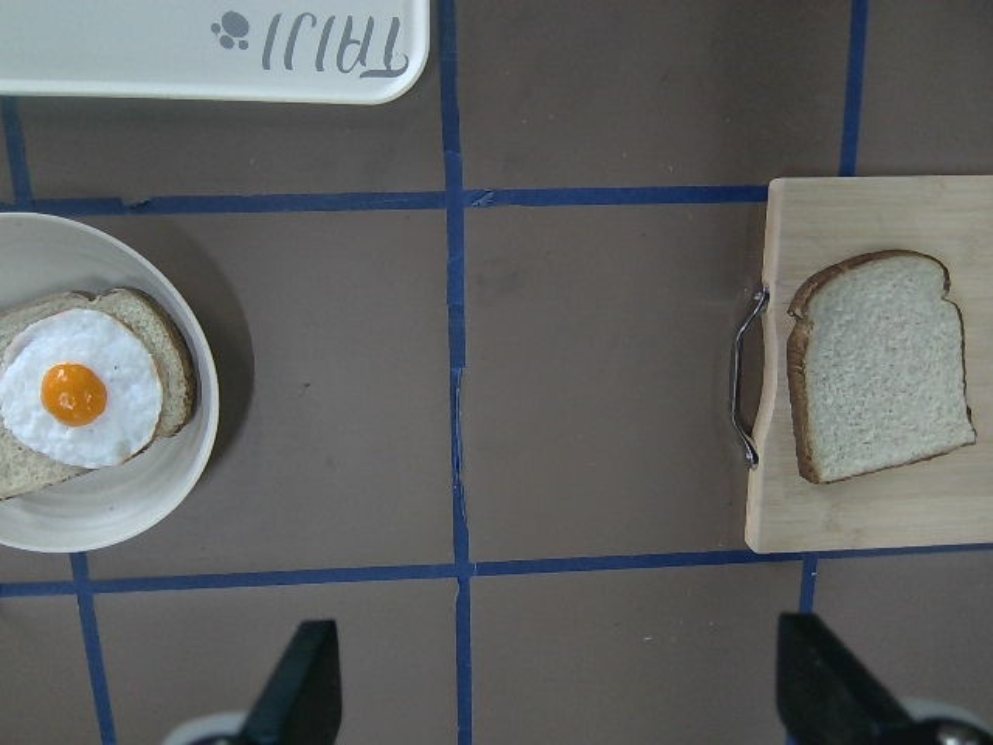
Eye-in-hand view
(1) Robot, how far up or down in your own frame do you need to shift to line up with the plate near x=50, y=255, in centimeters?
Solution: Nudge it 9.6 centimeters up.
(2) The gripper should point straight at the cutting board near x=826, y=221. How far must it move in each in-plane direction, in centimeters?
Solution: The move is 17.9 centimeters to the right and 11.7 centimeters up.
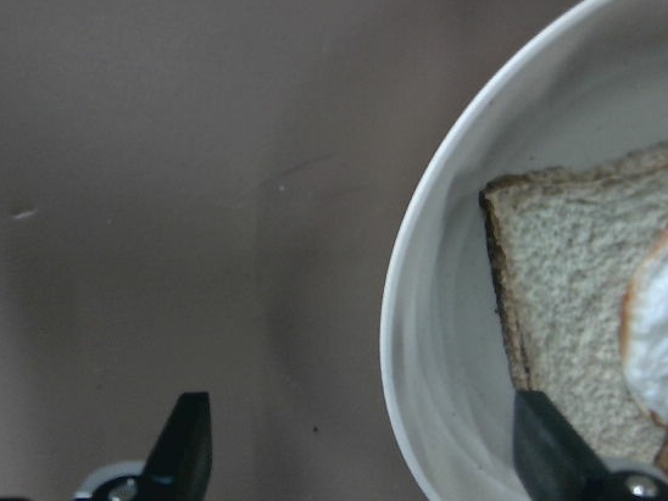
(3) Robot, how far up or down in your own frame do you need to shift to line up with the bread near x=572, y=233, in centimeters?
Solution: Nudge it 5.2 centimeters up.
(4) The gripper should point straight at the plate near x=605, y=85. How far must it move in each in-plane direction, in centimeters?
Solution: The move is 7.1 centimeters to the right and 9.2 centimeters up.
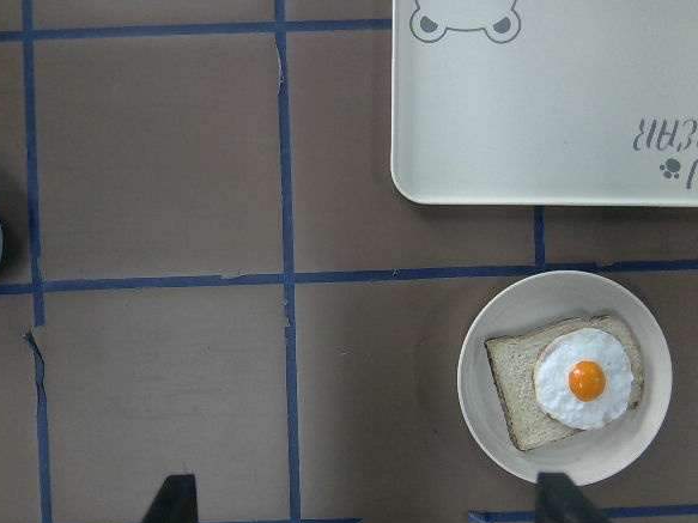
(5) Robot, how far up or down in your own frame do you need to shift to line up with the plate near x=547, y=298, in centimeters?
Solution: Nudge it 0.8 centimeters up.
